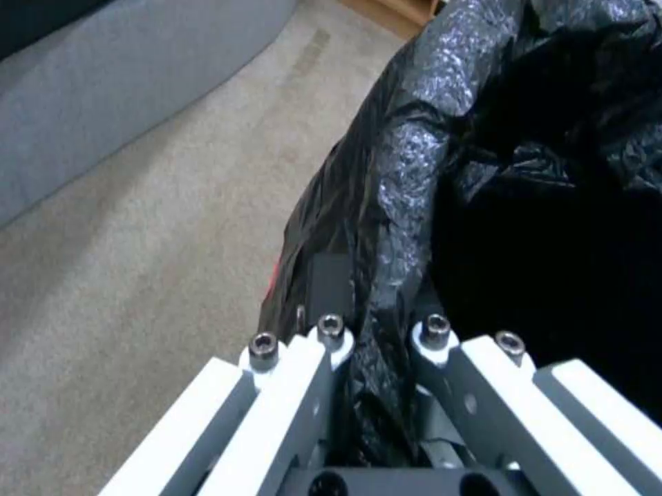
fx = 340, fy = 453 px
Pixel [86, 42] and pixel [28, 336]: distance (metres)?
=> about 0.279 m
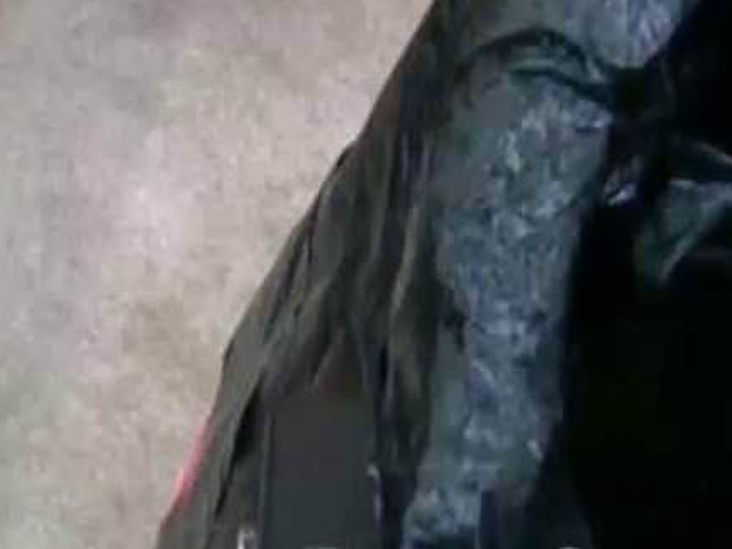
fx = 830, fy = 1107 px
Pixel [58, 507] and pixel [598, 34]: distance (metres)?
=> about 0.418 m
